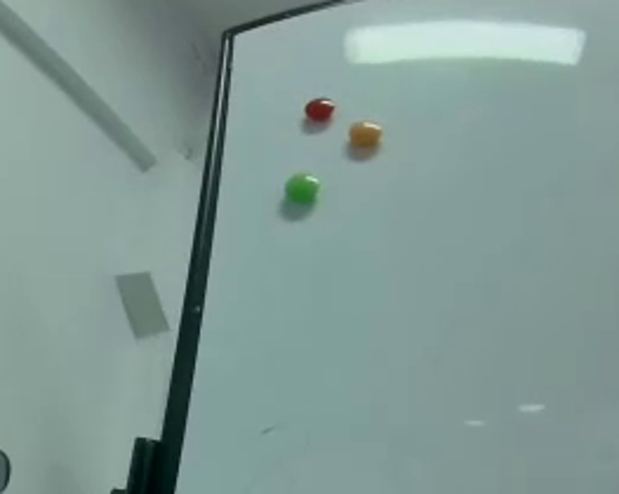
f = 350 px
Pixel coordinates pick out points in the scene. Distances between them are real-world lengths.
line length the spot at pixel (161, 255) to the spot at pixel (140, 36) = 97.5 centimetres
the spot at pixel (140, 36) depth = 133.2 centimetres
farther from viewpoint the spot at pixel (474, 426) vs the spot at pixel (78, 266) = The spot at pixel (78, 266)
